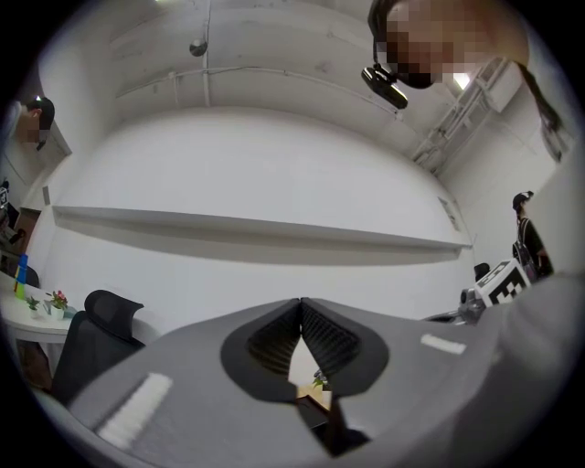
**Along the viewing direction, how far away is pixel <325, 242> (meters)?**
0.771

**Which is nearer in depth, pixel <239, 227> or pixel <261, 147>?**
pixel <239, 227>

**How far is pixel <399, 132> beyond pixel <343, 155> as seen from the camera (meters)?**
0.335

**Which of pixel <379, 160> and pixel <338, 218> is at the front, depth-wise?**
pixel <338, 218>

